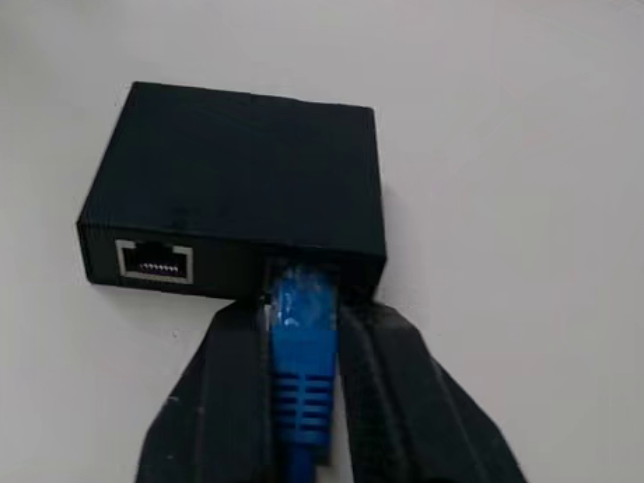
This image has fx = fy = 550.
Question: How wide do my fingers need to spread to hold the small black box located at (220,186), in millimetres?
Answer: 55 mm

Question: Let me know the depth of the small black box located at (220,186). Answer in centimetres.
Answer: 10.6 cm

